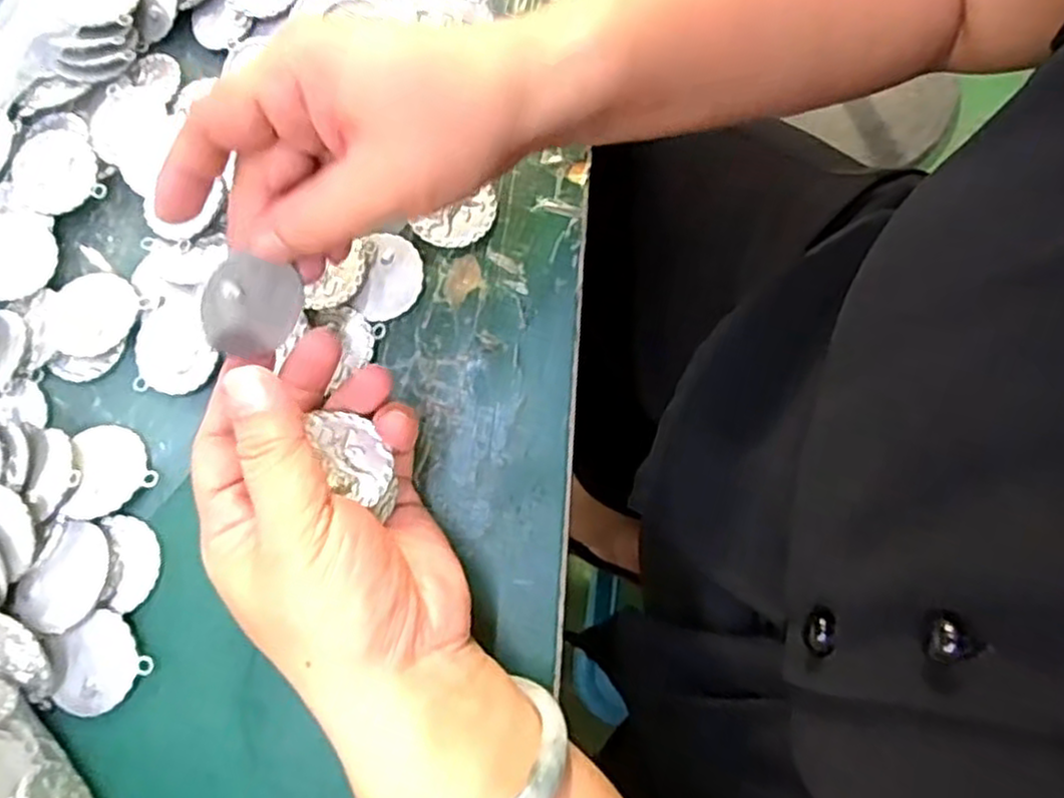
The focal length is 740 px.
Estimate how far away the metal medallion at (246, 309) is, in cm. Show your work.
Opposite edges: (248, 253), (248, 363)
Real size: about 3.7 cm
Apparent size = 363 - 253 = 110 px
Distance from the camera = focal length * real size / apparent size = 740 * 3.7 / 110 = 24.9 cm
